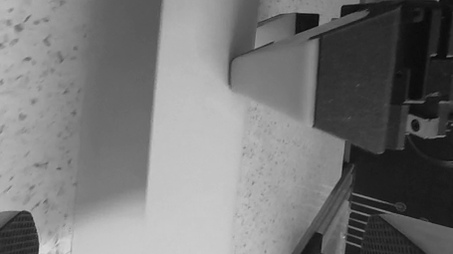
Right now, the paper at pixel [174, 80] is 6.5 cm from the gripper tips.
